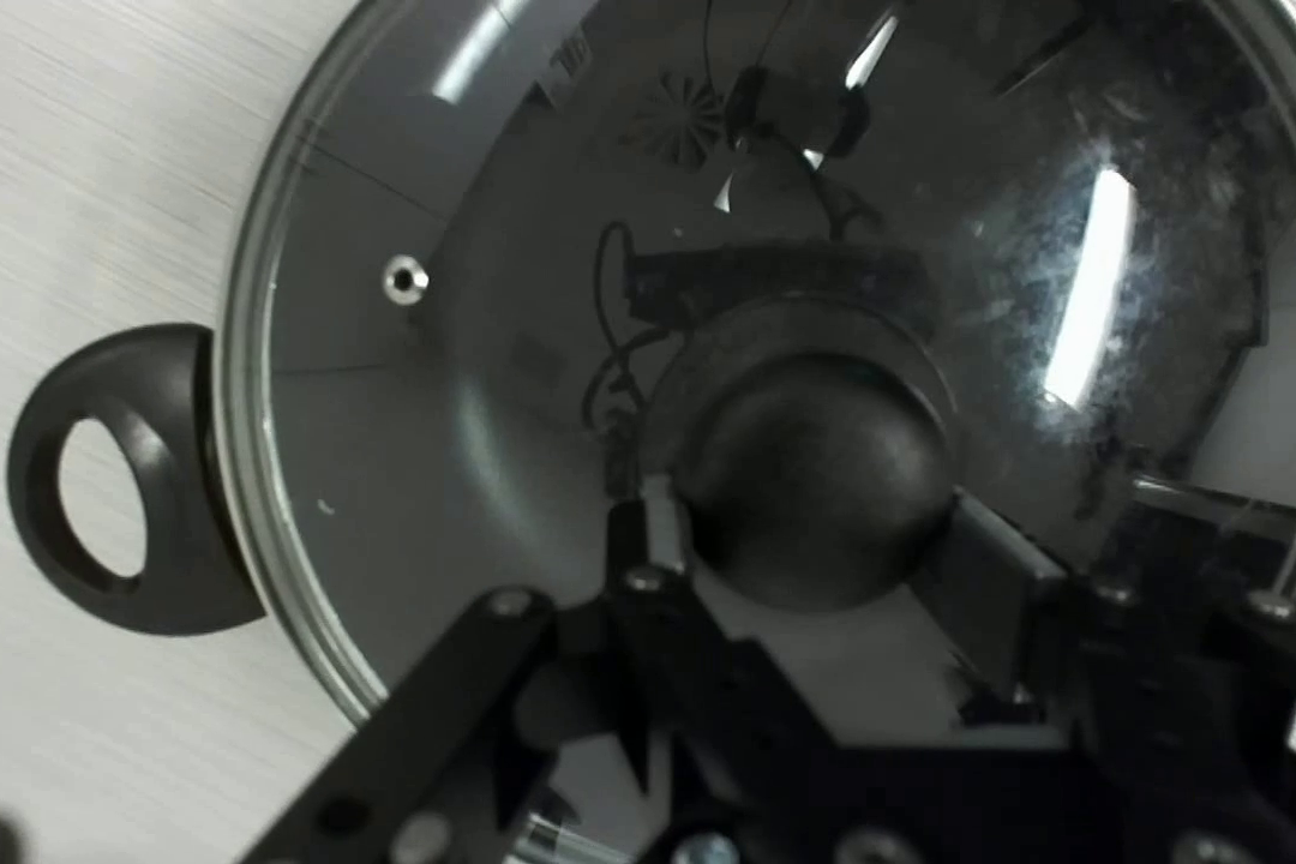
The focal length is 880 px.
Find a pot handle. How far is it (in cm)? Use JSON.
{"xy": [173, 481], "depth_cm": 22.7}
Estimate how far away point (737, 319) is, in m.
0.176
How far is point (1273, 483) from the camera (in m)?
0.208
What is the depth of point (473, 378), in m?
0.218
